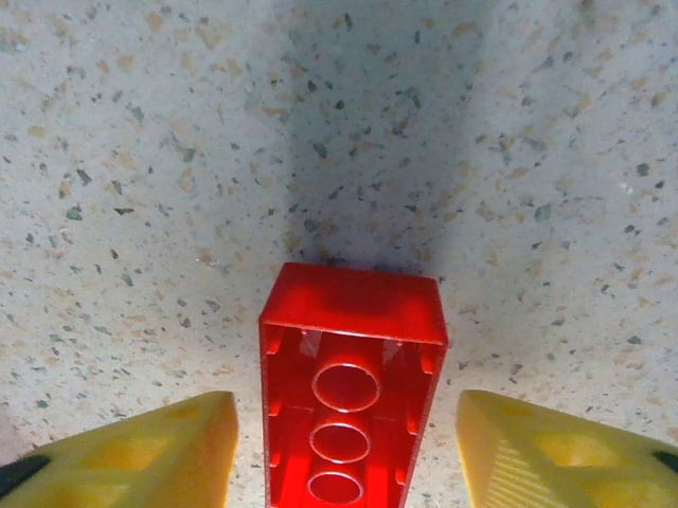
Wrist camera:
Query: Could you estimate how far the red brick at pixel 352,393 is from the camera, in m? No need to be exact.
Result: ~0.08 metres
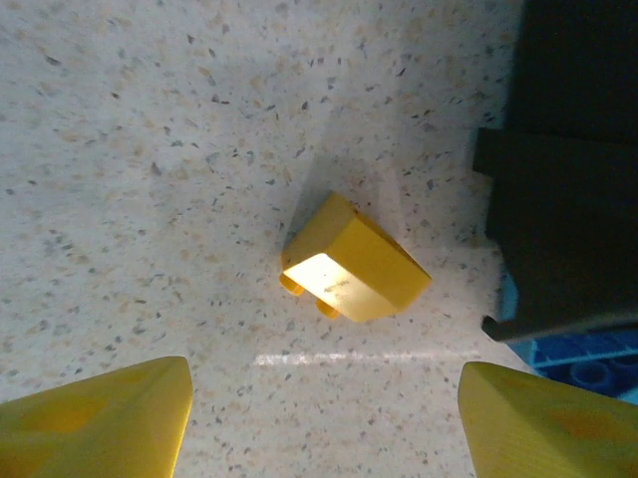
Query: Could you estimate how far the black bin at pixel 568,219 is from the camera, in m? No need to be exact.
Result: ~0.10 metres
